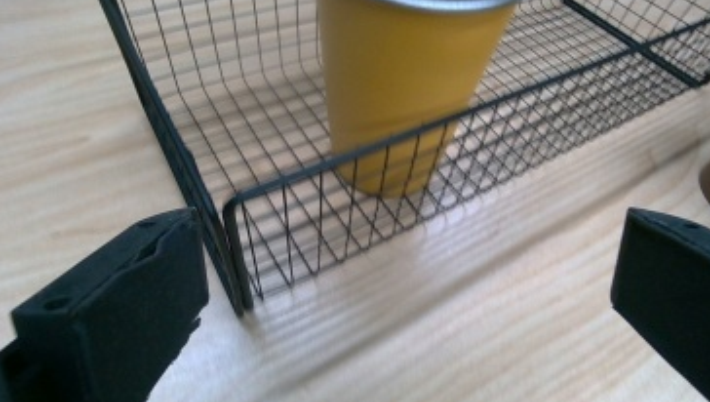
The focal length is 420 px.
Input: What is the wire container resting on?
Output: a light wooden surface
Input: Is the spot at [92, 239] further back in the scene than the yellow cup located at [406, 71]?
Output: Yes
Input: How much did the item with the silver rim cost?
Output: The photo can't tell us what it cost.
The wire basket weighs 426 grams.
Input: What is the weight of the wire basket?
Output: 426 grams
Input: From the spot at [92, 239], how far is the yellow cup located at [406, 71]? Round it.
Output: ~16 centimetres
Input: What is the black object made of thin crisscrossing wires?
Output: It is a wire basket.
